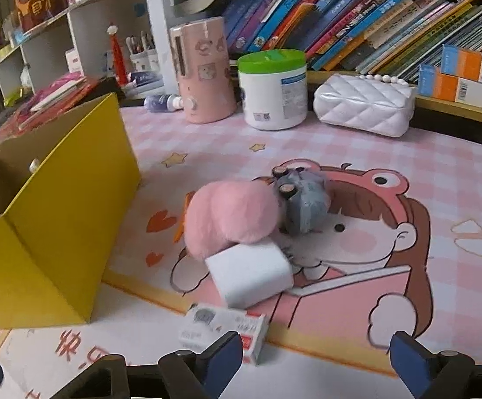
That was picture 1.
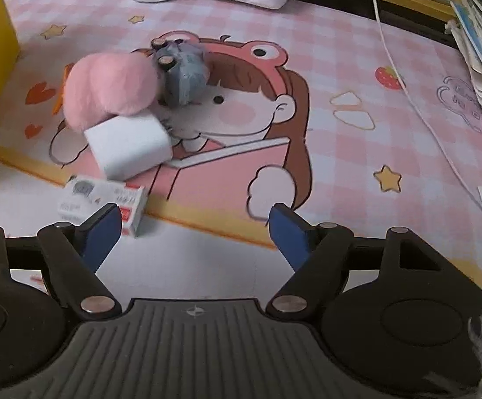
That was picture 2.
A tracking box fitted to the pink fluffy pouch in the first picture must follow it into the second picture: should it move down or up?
up
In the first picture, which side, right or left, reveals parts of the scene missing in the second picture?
left
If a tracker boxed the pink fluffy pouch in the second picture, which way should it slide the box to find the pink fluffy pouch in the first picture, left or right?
right
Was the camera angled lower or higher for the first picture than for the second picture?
higher
